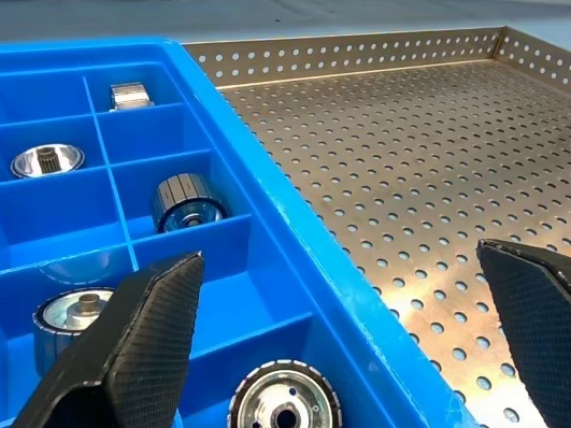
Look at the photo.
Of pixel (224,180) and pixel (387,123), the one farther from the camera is pixel (387,123).
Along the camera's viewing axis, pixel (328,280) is 13.8 cm out.
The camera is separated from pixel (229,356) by 14.0 cm.
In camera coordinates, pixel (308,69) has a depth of 40.9 cm.
